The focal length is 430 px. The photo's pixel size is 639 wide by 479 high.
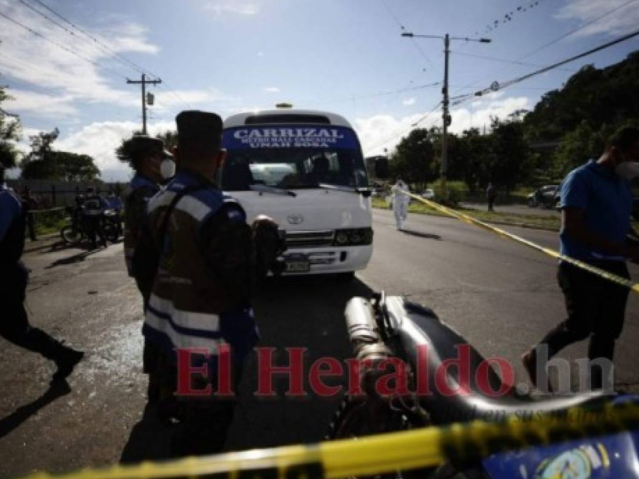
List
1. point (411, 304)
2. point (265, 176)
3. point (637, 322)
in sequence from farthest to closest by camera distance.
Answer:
point (265, 176) → point (637, 322) → point (411, 304)

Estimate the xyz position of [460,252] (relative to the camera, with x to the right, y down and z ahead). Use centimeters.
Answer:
(323, 30, 979)

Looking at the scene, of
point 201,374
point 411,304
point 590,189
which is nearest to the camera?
point 201,374

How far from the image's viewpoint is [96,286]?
23.4 feet

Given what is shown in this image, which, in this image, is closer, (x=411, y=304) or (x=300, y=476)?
(x=300, y=476)

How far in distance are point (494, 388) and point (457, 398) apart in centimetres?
20

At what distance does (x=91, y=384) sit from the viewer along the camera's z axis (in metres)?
3.60

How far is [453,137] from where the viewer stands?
5872 cm

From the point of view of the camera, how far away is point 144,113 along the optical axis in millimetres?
36058

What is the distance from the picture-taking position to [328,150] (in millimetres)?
6123

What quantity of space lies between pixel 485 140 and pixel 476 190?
8124 millimetres

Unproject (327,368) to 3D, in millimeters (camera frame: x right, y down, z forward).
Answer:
(75, 1146, 3807)

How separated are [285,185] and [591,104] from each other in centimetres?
8822

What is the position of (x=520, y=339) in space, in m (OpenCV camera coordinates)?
(2.09, 1.04, 4.43)

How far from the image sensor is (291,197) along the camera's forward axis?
5.42 meters

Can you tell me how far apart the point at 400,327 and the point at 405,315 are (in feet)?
0.45

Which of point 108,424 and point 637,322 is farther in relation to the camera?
point 637,322

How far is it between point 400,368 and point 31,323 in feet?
16.4

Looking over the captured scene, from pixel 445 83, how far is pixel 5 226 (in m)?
27.0

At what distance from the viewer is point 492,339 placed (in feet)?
14.5

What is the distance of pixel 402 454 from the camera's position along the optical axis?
716 millimetres

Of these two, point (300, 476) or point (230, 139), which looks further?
point (230, 139)

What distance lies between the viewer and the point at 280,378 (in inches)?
145
